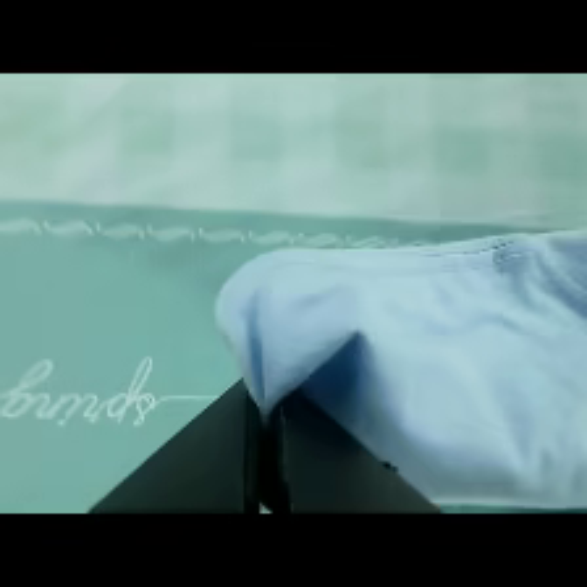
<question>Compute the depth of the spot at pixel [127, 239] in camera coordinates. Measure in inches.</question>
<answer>16.6</answer>
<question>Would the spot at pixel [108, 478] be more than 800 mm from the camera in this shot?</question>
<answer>No</answer>
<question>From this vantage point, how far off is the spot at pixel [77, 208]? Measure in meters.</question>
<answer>0.423</answer>
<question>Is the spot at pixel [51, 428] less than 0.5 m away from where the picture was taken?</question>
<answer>Yes</answer>
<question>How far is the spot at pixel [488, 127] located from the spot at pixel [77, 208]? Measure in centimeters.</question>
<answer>30.5</answer>
